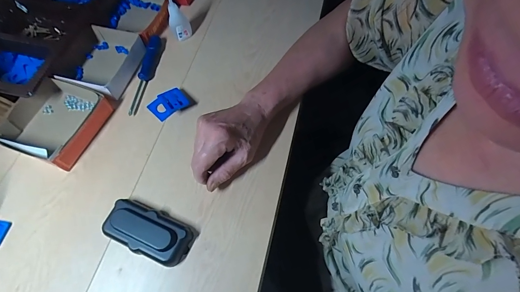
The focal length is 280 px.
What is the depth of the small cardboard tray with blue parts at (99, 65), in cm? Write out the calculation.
Edges: (56, 74), (121, 97)
True size parallel to the image plane ≈ 11.5 cm
Apparent size = √((121 - 56)² + (97 - 74)²) = 69 px
Distance from the camera = focal length × true size / apparent size = 280 × 11.5 / 69 = 46.7 cm
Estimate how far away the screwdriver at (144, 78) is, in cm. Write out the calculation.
Edges: (158, 35), (132, 115)
True size parallel to the image plane ≈ 13.8 cm
Apparent size = √((158 - 132)² + (115 - 35)²) = 84 px
Distance from the camera = focal length × true size / apparent size = 280 × 13.8 / 84 = 46.0 cm
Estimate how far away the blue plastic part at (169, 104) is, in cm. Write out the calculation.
Edges: (152, 113), (185, 93)
True size parallel to the image plane ≈ 6.1 cm
Apparent size = √((185 - 152)² + (113 - 93)²) = 39 px
Distance from the camera = focal length × true size / apparent size = 280 × 6.1 / 39 = 43.8 cm
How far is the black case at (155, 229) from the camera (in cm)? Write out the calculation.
Edges: (110, 213), (188, 252)
True size parallel to the image plane ≈ 10.8 cm
Apparent size = √((188 - 110)² + (252 - 213)²) = 87 px
Distance from the camera = focal length × true size / apparent size = 280 × 10.8 / 87 = 34.8 cm
